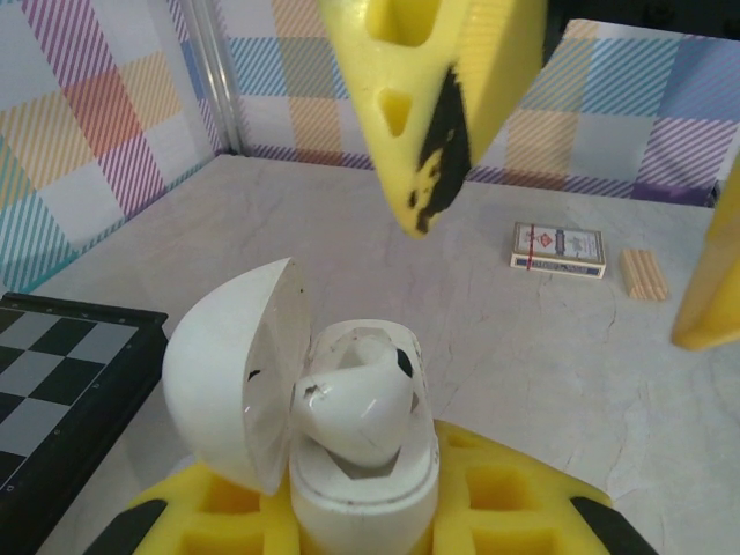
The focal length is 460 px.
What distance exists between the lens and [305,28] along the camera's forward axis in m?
0.659

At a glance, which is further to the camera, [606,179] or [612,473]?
[606,179]

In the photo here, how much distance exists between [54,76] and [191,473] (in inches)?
24.50

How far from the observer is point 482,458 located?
0.069 m

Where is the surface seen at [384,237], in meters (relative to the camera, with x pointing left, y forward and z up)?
(-0.025, 0.532, 0.048)

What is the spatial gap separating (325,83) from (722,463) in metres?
0.655

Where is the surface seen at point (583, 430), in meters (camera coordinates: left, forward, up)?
(-0.158, 0.323, -0.109)

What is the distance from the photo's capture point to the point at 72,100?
0.545 meters

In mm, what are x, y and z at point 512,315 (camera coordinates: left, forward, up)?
(-138, 418, -33)

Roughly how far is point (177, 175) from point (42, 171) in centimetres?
21.4

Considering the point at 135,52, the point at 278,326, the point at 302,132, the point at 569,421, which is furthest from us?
the point at 302,132

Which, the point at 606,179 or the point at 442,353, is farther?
the point at 606,179

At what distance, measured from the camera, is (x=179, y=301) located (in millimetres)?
470

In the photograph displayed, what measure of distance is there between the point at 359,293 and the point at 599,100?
0.405 metres

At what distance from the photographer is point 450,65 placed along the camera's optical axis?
5.8cm

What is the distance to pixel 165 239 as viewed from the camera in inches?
22.24

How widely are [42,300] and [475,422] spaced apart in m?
0.401

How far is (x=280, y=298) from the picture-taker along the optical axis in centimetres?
7.2

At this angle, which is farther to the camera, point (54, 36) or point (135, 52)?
point (135, 52)

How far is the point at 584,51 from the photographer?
0.546 meters

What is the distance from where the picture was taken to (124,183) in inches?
24.84

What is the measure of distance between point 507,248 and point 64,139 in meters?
0.538

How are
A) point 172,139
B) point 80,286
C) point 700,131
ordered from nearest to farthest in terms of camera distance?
point 80,286, point 700,131, point 172,139
